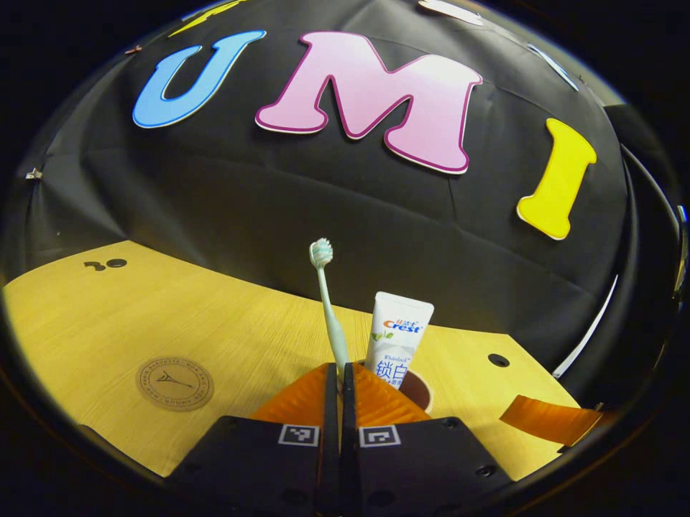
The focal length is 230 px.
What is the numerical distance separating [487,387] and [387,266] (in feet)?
1.008

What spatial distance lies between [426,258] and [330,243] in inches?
7.02

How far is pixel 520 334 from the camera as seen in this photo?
1.568ft

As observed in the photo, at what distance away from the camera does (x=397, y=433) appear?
5.9cm

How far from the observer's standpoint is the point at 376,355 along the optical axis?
151mm

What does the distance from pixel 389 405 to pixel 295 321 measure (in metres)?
0.307

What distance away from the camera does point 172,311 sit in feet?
0.912

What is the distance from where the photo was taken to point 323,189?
36.5 cm

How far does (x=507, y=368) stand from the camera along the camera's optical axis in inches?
12.52

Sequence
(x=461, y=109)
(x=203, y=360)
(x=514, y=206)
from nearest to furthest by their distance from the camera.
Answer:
(x=203, y=360), (x=461, y=109), (x=514, y=206)

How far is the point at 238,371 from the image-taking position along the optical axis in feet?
0.721

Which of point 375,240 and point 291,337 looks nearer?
point 291,337

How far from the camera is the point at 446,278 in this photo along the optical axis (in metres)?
0.421

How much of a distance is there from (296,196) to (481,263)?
38.0 centimetres

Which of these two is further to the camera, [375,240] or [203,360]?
[375,240]

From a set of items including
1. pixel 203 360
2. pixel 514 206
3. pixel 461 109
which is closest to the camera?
pixel 203 360

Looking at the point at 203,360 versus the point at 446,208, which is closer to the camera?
the point at 203,360

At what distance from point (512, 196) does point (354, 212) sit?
0.313 meters

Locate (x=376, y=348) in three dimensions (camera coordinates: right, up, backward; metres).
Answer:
(0.023, -0.073, -0.153)

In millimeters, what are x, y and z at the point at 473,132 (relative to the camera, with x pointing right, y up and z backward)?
(229, 258, -306)

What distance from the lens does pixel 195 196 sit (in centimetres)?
37.7

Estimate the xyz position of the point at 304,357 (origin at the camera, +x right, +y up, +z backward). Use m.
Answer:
(-0.055, -0.153, -0.284)

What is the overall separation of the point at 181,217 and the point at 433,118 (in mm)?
540
